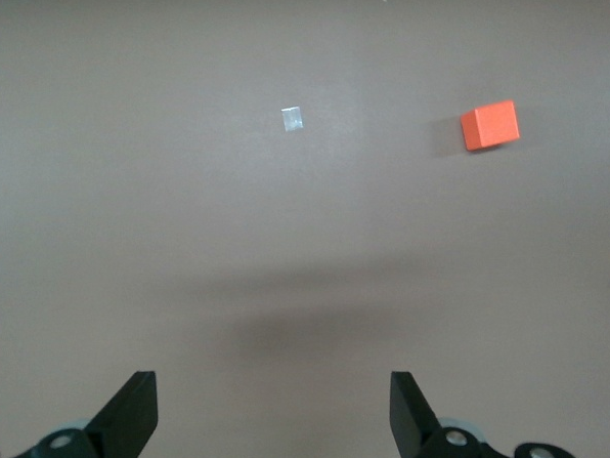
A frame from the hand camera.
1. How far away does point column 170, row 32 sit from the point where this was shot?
0.524 m
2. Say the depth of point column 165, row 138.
0.539 m
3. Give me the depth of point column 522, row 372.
0.579 m
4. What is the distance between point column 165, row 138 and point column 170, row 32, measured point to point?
0.141 m
